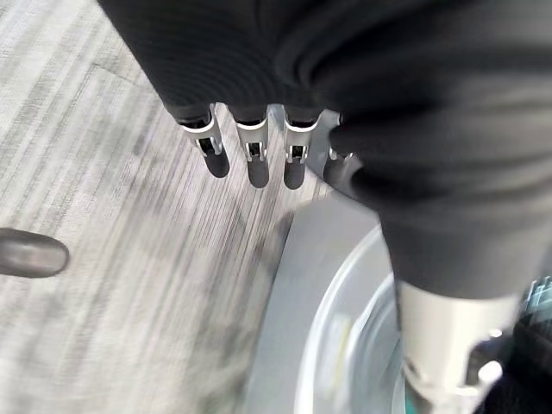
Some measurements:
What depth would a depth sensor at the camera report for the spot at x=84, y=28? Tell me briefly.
The depth of the spot at x=84, y=28 is 439 mm.

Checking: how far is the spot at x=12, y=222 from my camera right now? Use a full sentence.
The z-distance from the camera to the spot at x=12, y=222 is 380 mm.

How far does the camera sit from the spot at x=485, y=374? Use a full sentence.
The distance from the camera to the spot at x=485, y=374 comes out to 119 mm.

